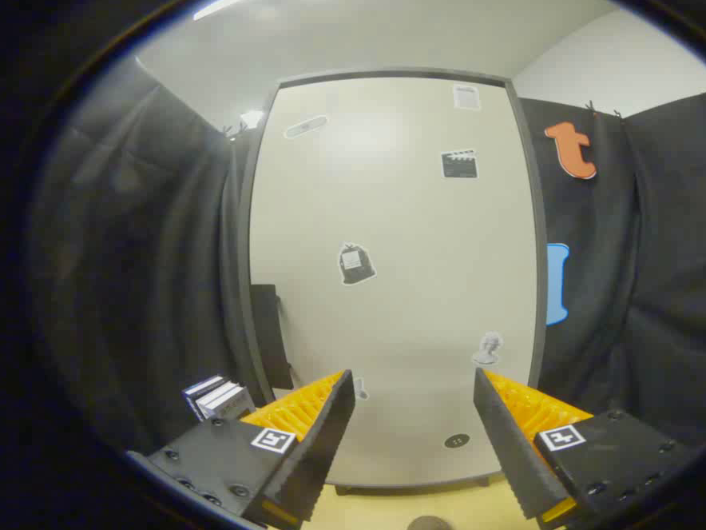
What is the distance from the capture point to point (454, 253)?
0.279m

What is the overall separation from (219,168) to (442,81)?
109.4cm

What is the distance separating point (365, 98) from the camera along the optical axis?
0.296 meters

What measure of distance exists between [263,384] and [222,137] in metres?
1.287

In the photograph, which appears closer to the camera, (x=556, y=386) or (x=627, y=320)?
(x=627, y=320)

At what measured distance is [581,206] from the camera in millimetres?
646

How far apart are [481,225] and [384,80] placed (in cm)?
28.6

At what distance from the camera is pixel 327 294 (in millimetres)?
300

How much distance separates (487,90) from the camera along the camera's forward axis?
270mm

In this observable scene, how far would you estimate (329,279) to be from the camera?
299 mm

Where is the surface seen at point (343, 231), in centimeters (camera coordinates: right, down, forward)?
(-1.1, -4.3, 29.6)

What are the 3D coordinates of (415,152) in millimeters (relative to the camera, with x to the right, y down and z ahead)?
(68, -158, 285)

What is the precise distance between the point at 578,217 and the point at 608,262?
0.740 ft

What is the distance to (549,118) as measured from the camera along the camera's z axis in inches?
25.98

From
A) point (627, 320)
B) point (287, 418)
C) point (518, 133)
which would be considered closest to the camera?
point (287, 418)

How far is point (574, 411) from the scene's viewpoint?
0.187ft

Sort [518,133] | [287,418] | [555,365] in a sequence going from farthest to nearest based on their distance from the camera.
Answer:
[555,365], [518,133], [287,418]

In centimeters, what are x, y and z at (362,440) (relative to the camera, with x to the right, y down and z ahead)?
(-0.8, 28.7, 30.0)

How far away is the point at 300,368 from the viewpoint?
305 millimetres

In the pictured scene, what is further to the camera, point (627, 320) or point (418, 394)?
point (627, 320)

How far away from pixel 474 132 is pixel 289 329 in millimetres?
369

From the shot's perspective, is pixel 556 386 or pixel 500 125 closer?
pixel 500 125

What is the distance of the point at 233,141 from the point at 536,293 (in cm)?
133.6
